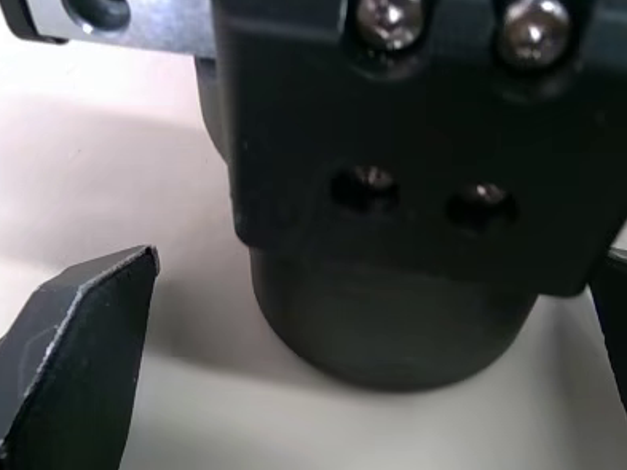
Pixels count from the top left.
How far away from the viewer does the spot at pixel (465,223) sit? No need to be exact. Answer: 6 cm
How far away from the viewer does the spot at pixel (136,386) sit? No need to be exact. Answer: 9 cm
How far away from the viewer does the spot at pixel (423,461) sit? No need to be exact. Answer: 9 cm
